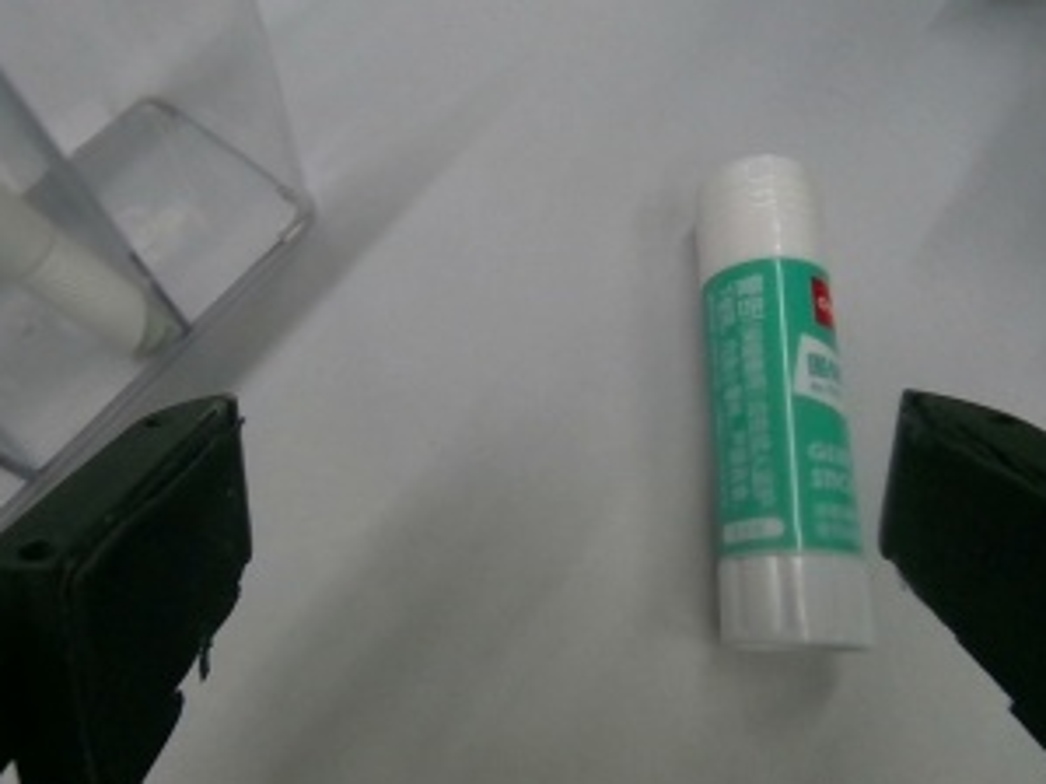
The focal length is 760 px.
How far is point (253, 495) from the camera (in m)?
0.154
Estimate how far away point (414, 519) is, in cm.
15.3
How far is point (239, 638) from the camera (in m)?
0.143
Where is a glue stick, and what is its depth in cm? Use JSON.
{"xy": [788, 400], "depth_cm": 13.8}
